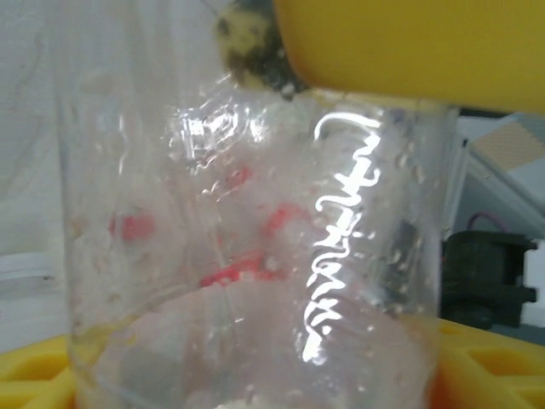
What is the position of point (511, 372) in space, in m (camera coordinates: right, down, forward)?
(0.049, 0.034, 0.067)

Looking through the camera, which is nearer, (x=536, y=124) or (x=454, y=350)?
(x=454, y=350)

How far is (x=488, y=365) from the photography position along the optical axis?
7.1 cm

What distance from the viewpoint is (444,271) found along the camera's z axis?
0.329 m

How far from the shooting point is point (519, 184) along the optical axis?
0.583m

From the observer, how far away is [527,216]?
1.895ft

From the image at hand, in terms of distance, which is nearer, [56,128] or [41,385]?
[41,385]

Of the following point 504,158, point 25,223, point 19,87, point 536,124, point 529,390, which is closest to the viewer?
point 529,390

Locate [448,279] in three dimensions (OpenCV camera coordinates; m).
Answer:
(0.172, 0.071, 0.316)

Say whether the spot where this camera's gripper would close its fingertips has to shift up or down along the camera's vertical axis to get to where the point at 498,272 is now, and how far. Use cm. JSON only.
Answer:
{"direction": "down", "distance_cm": 2.3}

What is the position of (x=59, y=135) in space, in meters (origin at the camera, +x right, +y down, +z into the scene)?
(-0.198, -0.066, 0.315)

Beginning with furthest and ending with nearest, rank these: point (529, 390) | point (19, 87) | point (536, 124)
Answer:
point (536, 124), point (19, 87), point (529, 390)

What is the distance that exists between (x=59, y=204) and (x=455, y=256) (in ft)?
1.222

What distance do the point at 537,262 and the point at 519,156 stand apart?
1.156ft

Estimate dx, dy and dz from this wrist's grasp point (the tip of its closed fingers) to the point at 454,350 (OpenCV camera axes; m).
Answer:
(0.037, -0.006, -0.025)

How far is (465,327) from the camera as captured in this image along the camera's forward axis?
0.256 ft

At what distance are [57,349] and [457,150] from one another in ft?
2.018

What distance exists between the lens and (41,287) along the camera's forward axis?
0.769ft

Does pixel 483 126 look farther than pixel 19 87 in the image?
Yes

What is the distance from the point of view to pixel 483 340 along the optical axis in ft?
0.236

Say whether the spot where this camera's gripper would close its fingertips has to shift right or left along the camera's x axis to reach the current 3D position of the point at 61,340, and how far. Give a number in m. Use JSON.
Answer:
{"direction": "left", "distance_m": 0.047}

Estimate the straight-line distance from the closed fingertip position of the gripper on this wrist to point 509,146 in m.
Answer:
0.617

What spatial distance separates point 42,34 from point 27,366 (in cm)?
38.8

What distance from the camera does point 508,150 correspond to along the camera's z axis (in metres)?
0.552

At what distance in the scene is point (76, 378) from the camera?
6.2cm

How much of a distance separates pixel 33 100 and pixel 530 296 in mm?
473
